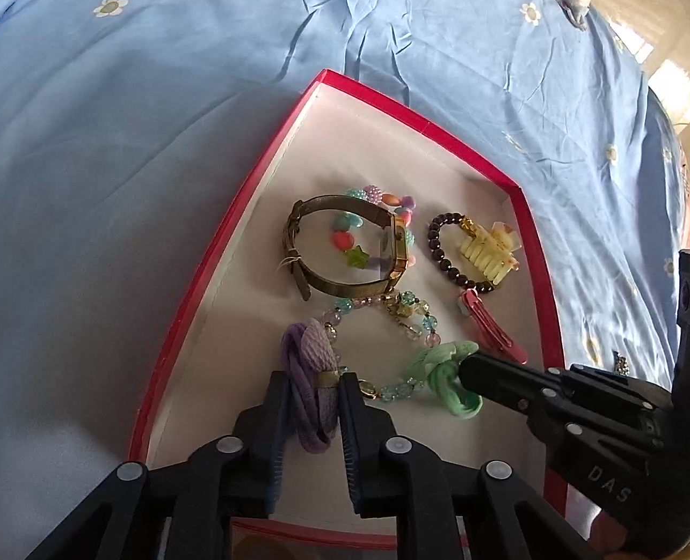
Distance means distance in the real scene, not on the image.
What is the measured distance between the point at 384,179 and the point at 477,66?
370 millimetres

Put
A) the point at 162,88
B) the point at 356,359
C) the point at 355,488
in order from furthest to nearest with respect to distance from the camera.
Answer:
the point at 162,88 > the point at 356,359 > the point at 355,488

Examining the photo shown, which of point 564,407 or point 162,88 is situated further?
point 162,88

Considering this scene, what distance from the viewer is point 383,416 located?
0.300 ft

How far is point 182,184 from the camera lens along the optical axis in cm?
13.6

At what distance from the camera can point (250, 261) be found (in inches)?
5.61

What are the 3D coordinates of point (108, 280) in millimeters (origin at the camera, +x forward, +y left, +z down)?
(101, 88, -1)

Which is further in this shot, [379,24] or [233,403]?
[379,24]

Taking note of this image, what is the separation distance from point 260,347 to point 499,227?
173mm

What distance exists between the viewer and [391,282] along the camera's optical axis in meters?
0.152

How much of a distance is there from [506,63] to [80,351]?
618mm

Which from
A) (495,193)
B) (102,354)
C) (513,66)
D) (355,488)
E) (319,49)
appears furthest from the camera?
(513,66)

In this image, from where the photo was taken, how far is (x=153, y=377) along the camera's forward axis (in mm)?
80

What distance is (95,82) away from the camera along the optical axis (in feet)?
0.566

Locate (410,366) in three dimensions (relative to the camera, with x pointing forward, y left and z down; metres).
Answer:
(0.150, -0.031, 0.040)

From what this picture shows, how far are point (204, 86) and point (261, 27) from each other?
17.3cm

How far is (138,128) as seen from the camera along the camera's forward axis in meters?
0.166

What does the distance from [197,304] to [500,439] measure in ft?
0.550

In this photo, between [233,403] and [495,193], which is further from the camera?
[495,193]

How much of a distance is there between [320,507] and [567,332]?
0.814 feet

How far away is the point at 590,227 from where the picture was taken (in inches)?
14.80

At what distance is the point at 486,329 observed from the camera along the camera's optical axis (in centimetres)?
18.1

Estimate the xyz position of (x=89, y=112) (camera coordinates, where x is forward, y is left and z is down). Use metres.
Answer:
(0.158, 0.174, -0.122)
